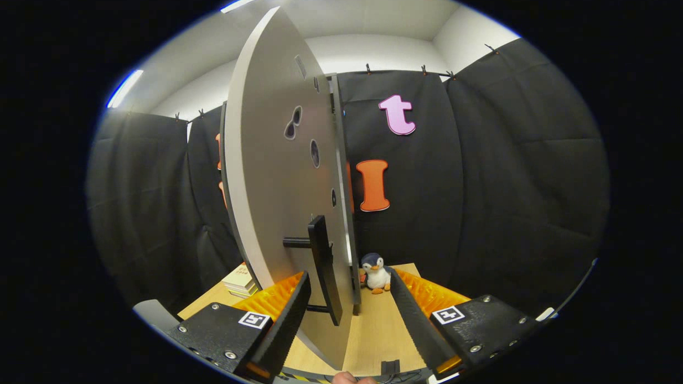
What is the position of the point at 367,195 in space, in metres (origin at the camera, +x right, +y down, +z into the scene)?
(0.125, 0.017, 0.875)

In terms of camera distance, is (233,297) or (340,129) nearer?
(340,129)

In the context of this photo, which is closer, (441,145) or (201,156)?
(441,145)

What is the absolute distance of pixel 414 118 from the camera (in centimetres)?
80.1

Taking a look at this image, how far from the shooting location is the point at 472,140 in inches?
28.15

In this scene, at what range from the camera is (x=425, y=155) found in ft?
2.65

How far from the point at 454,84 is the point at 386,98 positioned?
0.46 metres

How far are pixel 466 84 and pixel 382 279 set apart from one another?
122.6 cm

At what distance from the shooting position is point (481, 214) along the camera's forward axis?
708mm

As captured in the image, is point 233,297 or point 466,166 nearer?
point 233,297

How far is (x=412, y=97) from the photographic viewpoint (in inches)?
31.09

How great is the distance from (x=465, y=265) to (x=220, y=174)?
5.129 ft

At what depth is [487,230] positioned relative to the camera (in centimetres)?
67.0

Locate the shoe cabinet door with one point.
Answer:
[277, 175]

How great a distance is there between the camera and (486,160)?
66.1cm

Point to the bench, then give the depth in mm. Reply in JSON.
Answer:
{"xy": [377, 330], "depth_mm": 410}

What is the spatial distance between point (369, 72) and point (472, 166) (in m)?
0.82

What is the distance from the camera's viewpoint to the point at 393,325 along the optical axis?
1.380 feet

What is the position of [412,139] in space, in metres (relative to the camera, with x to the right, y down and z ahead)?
(0.347, -0.299, 0.812)
